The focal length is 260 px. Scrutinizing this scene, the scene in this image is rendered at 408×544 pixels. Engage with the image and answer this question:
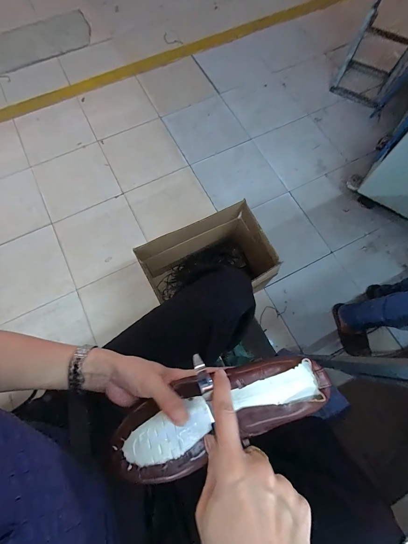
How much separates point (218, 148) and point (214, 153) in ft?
0.123

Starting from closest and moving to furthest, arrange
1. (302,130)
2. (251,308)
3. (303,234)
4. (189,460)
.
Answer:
1. (189,460)
2. (251,308)
3. (303,234)
4. (302,130)

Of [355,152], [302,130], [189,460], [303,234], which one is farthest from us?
[355,152]

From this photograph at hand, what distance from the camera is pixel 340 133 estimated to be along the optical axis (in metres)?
1.649

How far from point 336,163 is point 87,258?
144.3cm

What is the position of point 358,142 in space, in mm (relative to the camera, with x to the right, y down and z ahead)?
(984, -826, 1658)

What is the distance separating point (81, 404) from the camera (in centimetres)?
36.7

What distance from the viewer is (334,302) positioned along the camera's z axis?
1245 mm

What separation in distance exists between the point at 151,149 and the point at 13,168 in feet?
2.881

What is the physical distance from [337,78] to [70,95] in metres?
1.625

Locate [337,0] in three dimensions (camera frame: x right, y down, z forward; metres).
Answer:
(0.960, -1.948, 1.865)

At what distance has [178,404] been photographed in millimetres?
258

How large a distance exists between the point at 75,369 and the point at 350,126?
1978 millimetres

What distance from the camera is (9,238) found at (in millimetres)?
1383

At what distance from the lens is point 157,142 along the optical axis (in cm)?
151.6

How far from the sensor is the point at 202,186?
4.632ft

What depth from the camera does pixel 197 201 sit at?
54.32 inches

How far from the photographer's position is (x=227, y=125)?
1518 mm

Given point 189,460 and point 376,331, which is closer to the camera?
point 189,460

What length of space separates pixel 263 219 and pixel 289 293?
0.415 metres

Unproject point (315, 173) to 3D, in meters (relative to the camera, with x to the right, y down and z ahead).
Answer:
(0.625, -0.552, 1.460)

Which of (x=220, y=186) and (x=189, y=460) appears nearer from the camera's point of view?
(x=189, y=460)

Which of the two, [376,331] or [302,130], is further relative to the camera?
[302,130]
